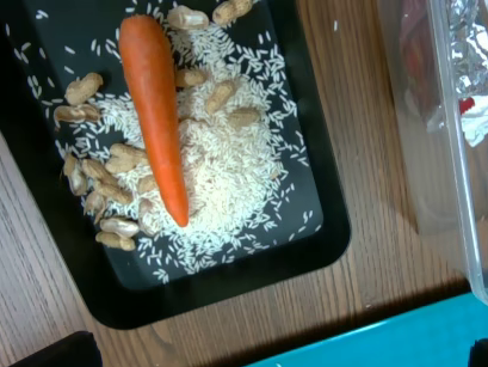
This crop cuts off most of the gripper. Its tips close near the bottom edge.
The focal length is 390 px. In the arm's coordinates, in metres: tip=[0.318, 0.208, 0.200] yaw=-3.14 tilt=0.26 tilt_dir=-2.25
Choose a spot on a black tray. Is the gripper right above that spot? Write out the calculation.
Black tray: at (129, 304)
Going straight down, the gripper lands at: (239, 193)
Error right in the picture ≈ -0.084 m
Error up in the picture ≈ -0.082 m
Picture right, in the arm's axes = (cos(yaw), sin(yaw)) = (cos(-3.14), sin(-3.14)) = (-1.000, -0.002)
Picture up, in the arm's axes = (-sin(yaw), cos(yaw)) = (0.002, -1.000)
Move = error right × picture right + error up × picture up = -0.084 × (-1.000, -0.002) + (-0.082) × (0.002, -1.000) = (0.084, 0.082) m
Goal = tip + move = (0.318, 0.208) + (0.084, 0.082) = (0.402, 0.290) m
Distance to move = √(0.084² + 0.082²) = 0.117 m
Lined up (within 0.02 m)? 0.117 ≥ 0.02, so no
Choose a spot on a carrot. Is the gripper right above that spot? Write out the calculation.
Carrot: at (144, 43)
Going straight down, the gripper lands at: (239, 193)
Error right in the picture ≈ -0.056 m
Error up in the picture ≈ 0.096 m
Picture right, in the arm's axes = (cos(yaw), sin(yaw)) = (cos(-3.14), sin(-3.14)) = (-1.000, -0.002)
Picture up, in the arm's axes = (-sin(yaw), cos(yaw)) = (0.002, -1.000)
Move = error right × picture right + error up × picture up = -0.056 × (-1.000, -0.002) + 0.096 × (0.002, -1.000) = (0.056, -0.096) m
Goal = tip + move = (0.318, 0.208) + (0.056, -0.096) = (0.374, 0.112) m
Distance to move = √(0.056² + (-0.096)²) = 0.111 m
Lined up (within 0.02 m)? 0.111 ≥ 0.02, so no
